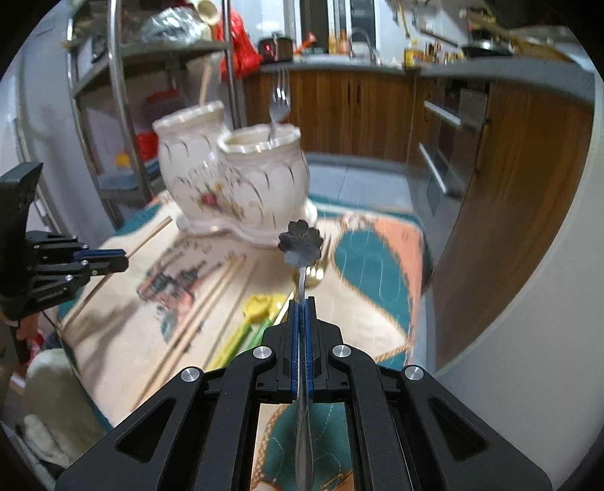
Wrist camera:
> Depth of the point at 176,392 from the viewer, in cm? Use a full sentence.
Looking through the camera, the point at 176,392 is about 5.5 cm away.
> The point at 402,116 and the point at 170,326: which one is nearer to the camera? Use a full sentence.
Out of the point at 402,116 and the point at 170,326, closest to the camera is the point at 170,326.
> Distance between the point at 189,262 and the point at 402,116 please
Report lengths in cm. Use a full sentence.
A string stretched from the point at 189,262 to the point at 402,116 would measure 155.0 cm.
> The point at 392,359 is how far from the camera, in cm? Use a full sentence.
The distance from the camera to the point at 392,359 comes out to 15.6 cm.
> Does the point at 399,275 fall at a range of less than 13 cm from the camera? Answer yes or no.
No
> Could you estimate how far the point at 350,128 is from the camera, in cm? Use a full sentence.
Measured from the camera, the point at 350,128 is 142.2 cm away.
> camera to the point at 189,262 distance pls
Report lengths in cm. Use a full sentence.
The point at 189,262 appears at a camera distance of 24.5 cm.
